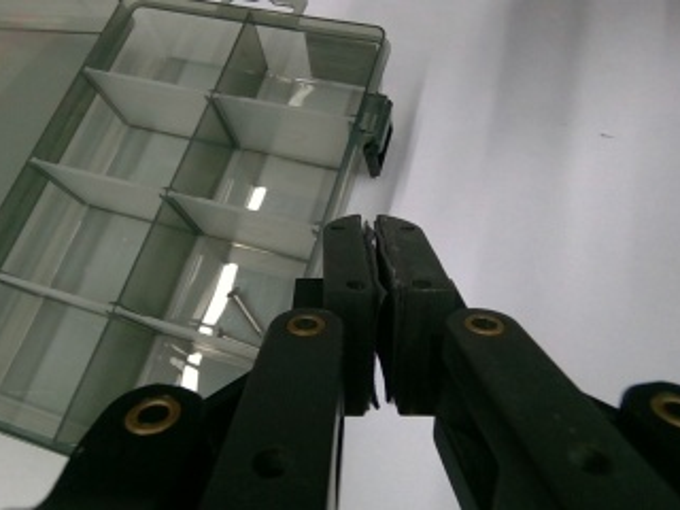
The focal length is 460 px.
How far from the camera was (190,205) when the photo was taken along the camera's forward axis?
7.16 inches

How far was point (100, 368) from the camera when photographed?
0.16 metres

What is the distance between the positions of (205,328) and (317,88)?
0.13 metres

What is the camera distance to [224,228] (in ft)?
0.65

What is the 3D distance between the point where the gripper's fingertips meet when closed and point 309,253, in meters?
0.09

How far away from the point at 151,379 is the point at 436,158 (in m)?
0.16

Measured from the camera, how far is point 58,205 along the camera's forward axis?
22.7cm

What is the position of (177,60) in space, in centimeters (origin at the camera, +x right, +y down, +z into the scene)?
(-9.0, -10.8, 25.2)

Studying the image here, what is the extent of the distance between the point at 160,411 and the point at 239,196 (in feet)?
0.56

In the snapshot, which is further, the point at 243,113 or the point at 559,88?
the point at 559,88

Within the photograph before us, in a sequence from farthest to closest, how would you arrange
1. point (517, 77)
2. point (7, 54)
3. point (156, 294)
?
1. point (7, 54)
2. point (517, 77)
3. point (156, 294)

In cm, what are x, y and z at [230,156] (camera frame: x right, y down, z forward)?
(-5.4, -4.9, 22.5)

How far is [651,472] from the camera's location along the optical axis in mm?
47

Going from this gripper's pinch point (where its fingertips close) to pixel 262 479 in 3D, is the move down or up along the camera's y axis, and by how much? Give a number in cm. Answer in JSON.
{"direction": "down", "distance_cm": 1.7}

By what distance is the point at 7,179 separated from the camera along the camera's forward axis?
0.771 feet

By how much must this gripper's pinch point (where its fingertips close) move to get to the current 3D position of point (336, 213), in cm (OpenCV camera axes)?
(-1.1, -2.3, 7.1)

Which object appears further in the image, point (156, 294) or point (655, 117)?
point (655, 117)

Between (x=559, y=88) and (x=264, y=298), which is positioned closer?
(x=264, y=298)

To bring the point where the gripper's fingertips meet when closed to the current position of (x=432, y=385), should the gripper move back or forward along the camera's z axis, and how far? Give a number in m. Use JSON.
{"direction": "back", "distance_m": 0.030}

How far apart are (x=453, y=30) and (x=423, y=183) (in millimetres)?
96

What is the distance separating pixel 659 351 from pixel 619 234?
0.05 m

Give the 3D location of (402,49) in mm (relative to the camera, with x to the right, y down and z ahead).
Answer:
(34, -110, 246)

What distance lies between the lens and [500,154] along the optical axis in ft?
0.72

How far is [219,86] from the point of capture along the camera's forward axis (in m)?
0.20

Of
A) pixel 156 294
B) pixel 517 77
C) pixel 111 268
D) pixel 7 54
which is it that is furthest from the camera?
pixel 7 54

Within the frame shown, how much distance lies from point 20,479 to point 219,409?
18.0 cm

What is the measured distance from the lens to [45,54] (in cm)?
25.8
